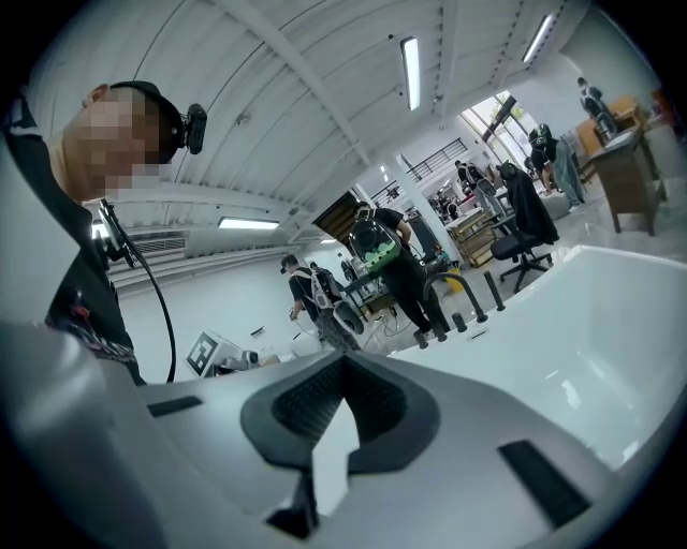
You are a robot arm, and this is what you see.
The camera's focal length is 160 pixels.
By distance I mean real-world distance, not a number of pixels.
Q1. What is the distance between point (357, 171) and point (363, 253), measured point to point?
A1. 2.53 meters

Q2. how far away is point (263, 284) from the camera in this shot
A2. 3.52 meters

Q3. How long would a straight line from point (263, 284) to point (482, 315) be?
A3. 3.82 meters

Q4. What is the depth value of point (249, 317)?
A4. 2.86 meters

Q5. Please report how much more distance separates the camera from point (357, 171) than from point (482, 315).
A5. 2.38 meters

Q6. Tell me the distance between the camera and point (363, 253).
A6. 1.24 meters

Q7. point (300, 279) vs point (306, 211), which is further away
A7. Point (306, 211)

